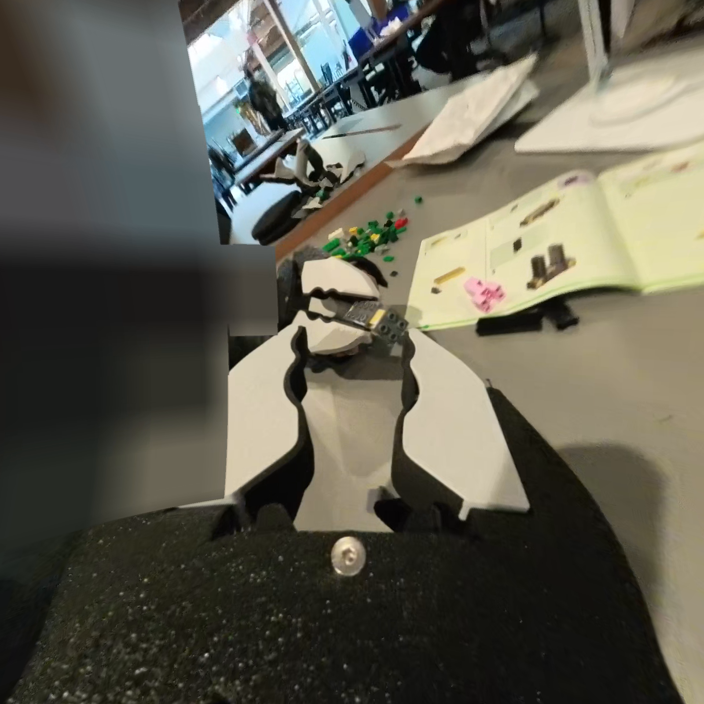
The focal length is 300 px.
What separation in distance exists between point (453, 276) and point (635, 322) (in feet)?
0.544

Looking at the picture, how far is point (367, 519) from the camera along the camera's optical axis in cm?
21.3

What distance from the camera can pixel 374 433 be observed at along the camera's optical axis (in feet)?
0.840

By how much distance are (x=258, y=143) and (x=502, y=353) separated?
5.065 metres

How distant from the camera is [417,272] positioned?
0.372m

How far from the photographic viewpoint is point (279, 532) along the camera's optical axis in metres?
0.056

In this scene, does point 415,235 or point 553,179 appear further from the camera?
point 415,235

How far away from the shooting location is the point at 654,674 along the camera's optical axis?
0.135 ft

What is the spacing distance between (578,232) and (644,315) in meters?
0.094

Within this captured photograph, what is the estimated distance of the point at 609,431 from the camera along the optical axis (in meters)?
0.173

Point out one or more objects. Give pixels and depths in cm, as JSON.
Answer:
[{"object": "assembly", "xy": [392, 328], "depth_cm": 16.3}, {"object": "open instruction booklet", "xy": [552, 244], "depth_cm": 26.3}]

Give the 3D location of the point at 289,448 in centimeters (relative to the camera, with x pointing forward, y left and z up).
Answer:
(7.2, 1.5, -2.4)

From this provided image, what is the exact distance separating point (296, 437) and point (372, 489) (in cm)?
17.4

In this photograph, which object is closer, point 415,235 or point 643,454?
point 643,454

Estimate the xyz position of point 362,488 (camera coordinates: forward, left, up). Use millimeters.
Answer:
(230, -8, -106)

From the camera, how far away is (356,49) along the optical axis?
318.3 cm

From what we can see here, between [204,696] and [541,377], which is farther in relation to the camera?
[541,377]

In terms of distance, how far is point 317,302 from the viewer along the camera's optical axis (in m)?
0.273
